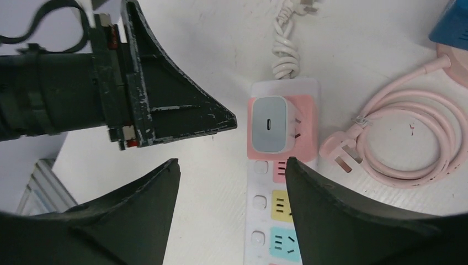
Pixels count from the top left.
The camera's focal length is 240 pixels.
A laser rangefinder at the camera fires one pulse that strikes both the power strip located at 259,221 and the pale grey USB charger located at 269,124. Does the reflection off the power strip located at 259,221 come back later?
Yes.
If the pale grey USB charger located at 269,124 were moved to exactly where the power strip located at 259,221 is, would it look bigger in the photo?
No.
